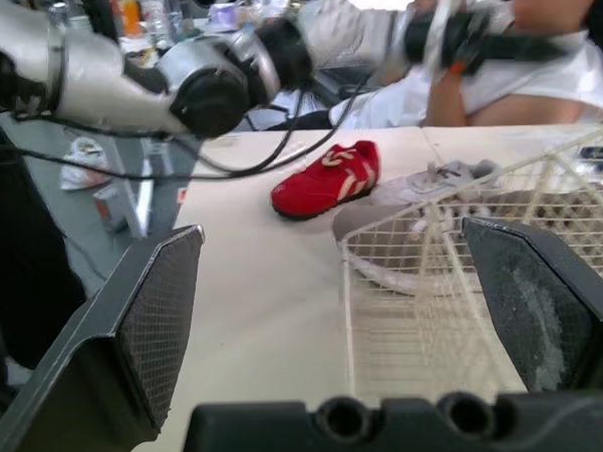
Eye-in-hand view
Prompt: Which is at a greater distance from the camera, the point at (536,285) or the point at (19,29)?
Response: the point at (19,29)

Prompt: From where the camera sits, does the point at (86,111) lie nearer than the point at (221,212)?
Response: yes

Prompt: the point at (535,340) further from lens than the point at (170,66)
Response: no

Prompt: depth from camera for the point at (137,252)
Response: 7.6 centimeters

